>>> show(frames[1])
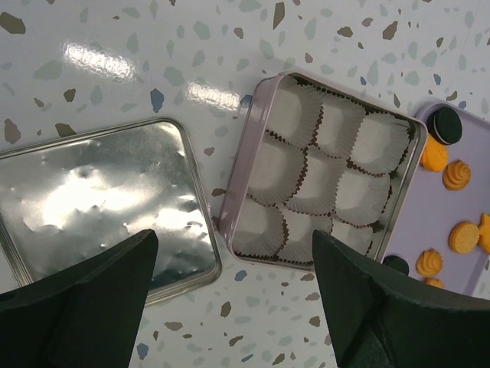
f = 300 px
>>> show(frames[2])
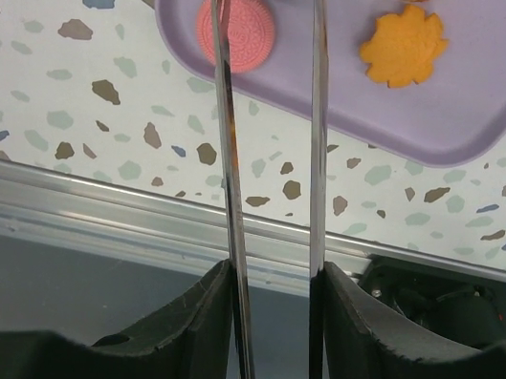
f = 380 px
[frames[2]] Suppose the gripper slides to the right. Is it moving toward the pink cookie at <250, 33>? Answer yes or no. No
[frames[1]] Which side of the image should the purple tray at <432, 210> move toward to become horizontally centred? Left
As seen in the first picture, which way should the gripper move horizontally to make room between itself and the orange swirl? Left
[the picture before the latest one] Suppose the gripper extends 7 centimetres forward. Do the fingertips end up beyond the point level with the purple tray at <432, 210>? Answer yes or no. No
